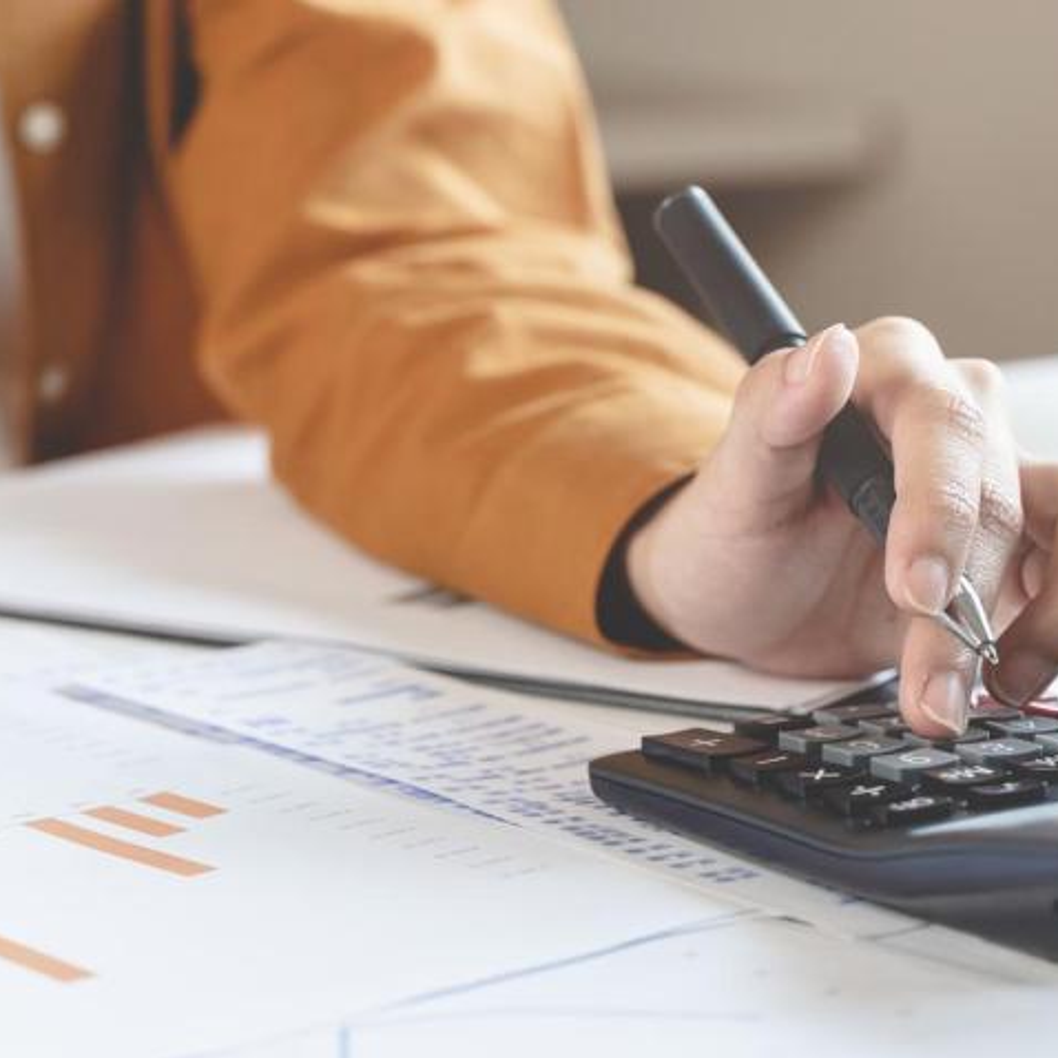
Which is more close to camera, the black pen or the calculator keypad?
calculator keypad
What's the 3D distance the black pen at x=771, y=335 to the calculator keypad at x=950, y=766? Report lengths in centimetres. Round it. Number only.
16
